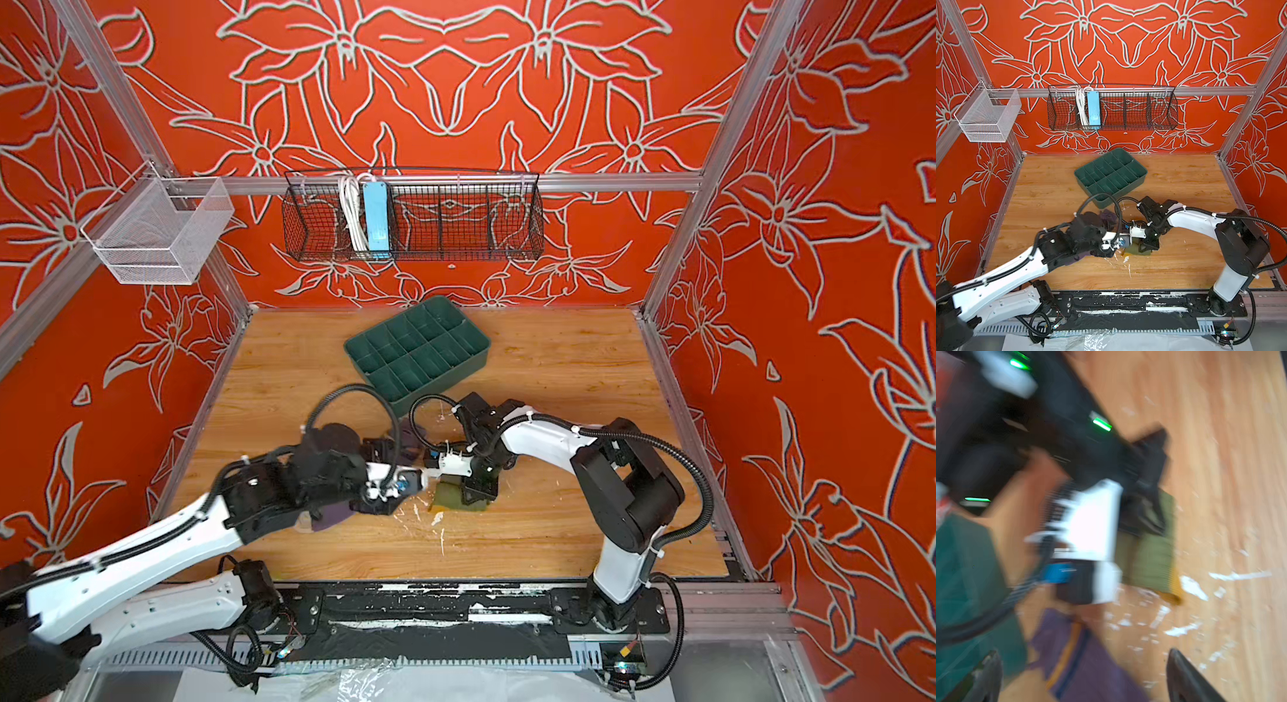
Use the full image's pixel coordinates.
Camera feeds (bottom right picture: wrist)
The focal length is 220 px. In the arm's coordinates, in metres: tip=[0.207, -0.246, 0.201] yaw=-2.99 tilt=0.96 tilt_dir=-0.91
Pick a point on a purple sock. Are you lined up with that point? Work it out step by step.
Purple sock: at (1097, 685)
Spot straight below the gripper: (1173, 635)
Error right in the image: about -0.091 m
Error up in the image: about -0.055 m
Image right, in the arm's axes = (cos(yaw), sin(yaw)) = (cos(-2.99), sin(-2.99)) = (-0.989, -0.151)
Image up, in the arm's axes = (-sin(yaw), cos(yaw)) = (0.151, -0.989)
Move = error right * image right + error up * image up = -0.091 * (-0.989, -0.151) + (-0.055) * (0.151, -0.989) = (0.082, 0.068) m
New position = tip + move = (0.207, -0.246) + (0.082, 0.068) = (0.289, -0.178) m
Distance to move = sqrt(0.082^2 + 0.068^2) = 0.107 m
Lined up (within 0.02 m)? 0.107 >= 0.02, so no
